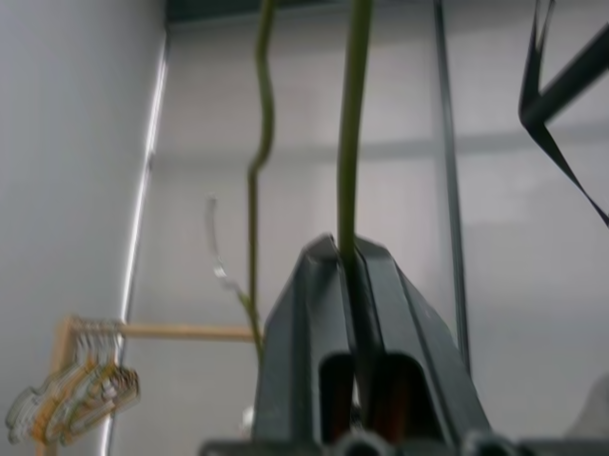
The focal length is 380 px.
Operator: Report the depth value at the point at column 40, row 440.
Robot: Approx. 605 millimetres.
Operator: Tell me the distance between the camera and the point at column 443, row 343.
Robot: Approx. 66 millimetres.
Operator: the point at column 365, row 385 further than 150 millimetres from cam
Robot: No.
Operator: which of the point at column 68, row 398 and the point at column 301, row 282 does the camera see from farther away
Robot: The point at column 68, row 398.
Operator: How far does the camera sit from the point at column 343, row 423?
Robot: Approx. 66 millimetres.
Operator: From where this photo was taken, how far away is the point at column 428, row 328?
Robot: Approx. 67 millimetres.
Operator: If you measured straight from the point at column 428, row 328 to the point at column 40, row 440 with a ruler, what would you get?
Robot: Approx. 776 millimetres.
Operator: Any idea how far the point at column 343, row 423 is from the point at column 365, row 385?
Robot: Approx. 8 millimetres.
